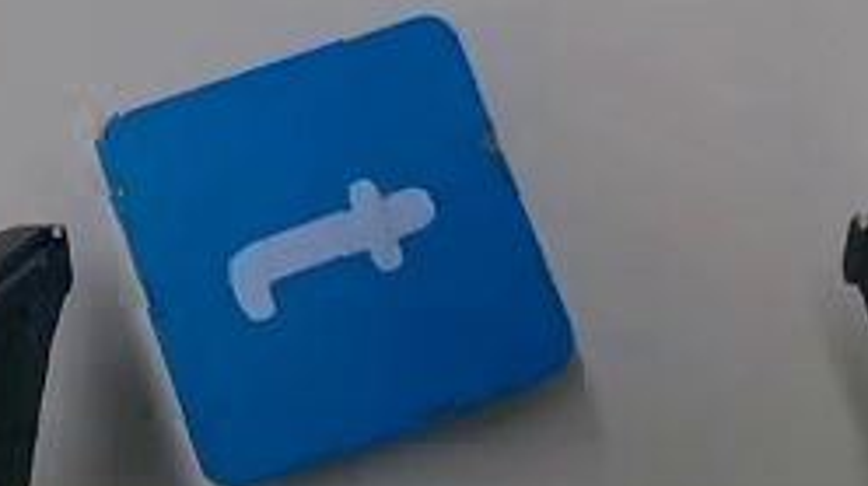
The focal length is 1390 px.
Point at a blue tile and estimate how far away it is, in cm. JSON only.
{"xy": [334, 249], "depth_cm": 10.1}
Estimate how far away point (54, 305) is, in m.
0.100
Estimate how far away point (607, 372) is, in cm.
11.0
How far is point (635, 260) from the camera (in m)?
0.112
